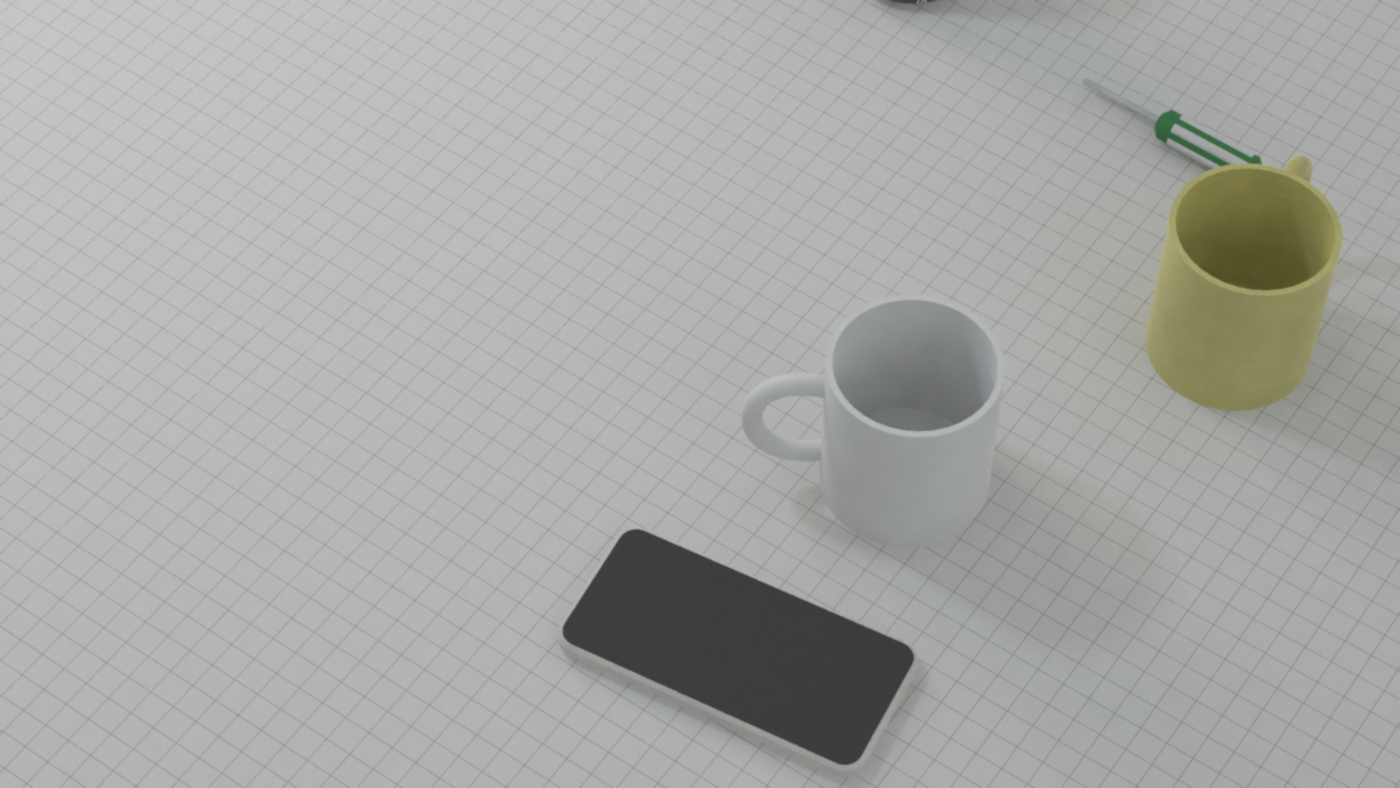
Depth reading at the mug @ (x=1251, y=250)? I need it in metres. Round it. Looks like 1.4 metres.
Depth reading at the screwdriver @ (x=1186, y=134)? I need it in metres. Round it. Its depth is about 1.5 metres.
the depth at the spot at (x=1010, y=575)? I need it in metres. Round it. 1.3 metres.
Camera-to-spot at (x=1205, y=226) range? I need it in metres. Round it. It's roughly 1.4 metres from the lens.
How far do you reckon the spot at (x=713, y=440) is from the screwdriver @ (x=1186, y=134)? I need it in metres. Round it. About 0.3 metres, straight-line.
Give me the range from the camera to the spot at (x=713, y=440). I need it in metres. Round it. Close to 1.4 metres.
Please tell me the depth of the spot at (x=1294, y=264) as seen from the camera. I need it in metres. Round it. Looks like 1.4 metres.
How far does the camera sit from the spot at (x=191, y=580)? I need it in metres. Round it. Roughly 1.3 metres from the viewpoint.
